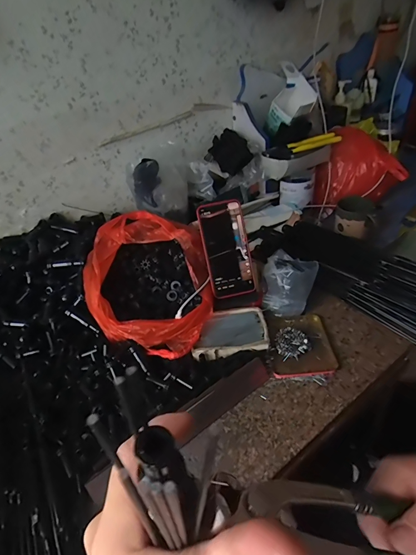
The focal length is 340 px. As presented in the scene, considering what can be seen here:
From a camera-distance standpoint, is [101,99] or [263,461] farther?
[101,99]

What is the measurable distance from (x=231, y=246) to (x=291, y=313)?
0.539ft

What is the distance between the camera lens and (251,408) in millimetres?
490

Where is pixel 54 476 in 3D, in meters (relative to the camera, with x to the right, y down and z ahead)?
(-0.189, 0.245, 0.413)

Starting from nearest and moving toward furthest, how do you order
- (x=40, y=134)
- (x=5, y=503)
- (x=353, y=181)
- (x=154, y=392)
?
(x=5, y=503)
(x=154, y=392)
(x=40, y=134)
(x=353, y=181)

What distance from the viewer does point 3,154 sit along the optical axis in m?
0.653

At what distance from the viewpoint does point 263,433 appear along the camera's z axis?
18.09 inches

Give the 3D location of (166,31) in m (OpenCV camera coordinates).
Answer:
(-0.090, -0.527, 0.721)

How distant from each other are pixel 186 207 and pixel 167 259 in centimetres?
22.0

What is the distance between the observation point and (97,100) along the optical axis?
27.86 inches

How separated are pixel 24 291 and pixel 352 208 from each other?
2.415ft

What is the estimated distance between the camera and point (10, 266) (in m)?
0.623

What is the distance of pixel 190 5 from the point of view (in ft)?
2.356

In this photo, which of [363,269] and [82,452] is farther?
[363,269]

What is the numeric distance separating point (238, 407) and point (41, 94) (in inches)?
26.32

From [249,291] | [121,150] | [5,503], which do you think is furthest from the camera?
[121,150]

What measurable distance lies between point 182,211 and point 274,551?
731 millimetres

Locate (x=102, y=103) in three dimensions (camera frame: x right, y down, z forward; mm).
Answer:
(-225, -372, 717)

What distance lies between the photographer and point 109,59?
68.3 centimetres

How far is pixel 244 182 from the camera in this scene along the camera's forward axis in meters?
0.881

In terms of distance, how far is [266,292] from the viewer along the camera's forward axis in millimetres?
597

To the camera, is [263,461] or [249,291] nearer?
[263,461]

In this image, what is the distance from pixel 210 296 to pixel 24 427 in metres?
0.326
